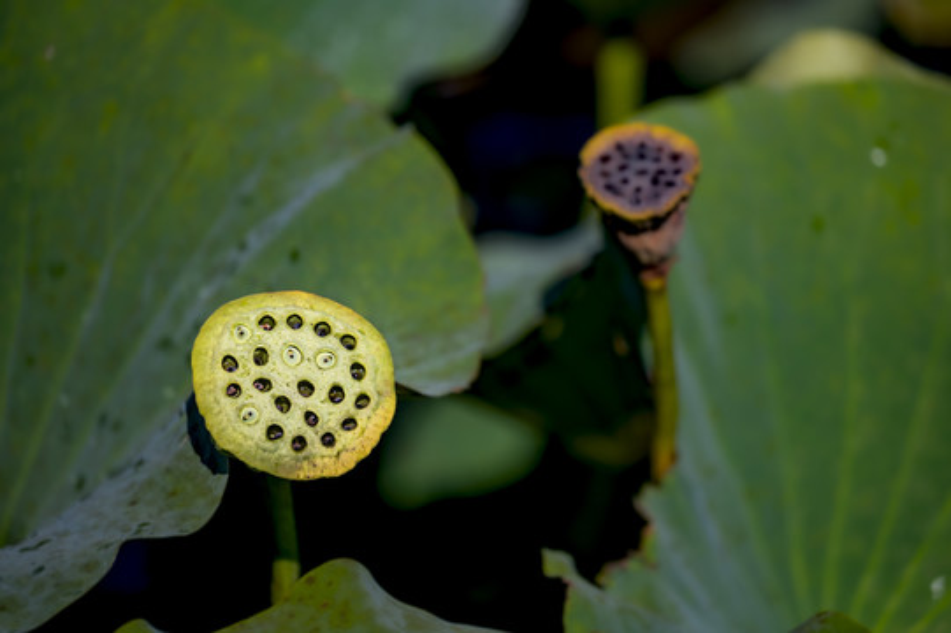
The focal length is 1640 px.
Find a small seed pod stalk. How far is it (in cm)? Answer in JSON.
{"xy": [649, 232], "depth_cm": 92.7}
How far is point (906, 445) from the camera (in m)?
1.02
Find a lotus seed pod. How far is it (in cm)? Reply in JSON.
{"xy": [292, 384], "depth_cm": 79.5}
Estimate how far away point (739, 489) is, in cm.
101.2
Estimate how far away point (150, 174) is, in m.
1.01
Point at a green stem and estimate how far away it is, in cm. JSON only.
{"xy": [661, 377], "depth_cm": 99.7}
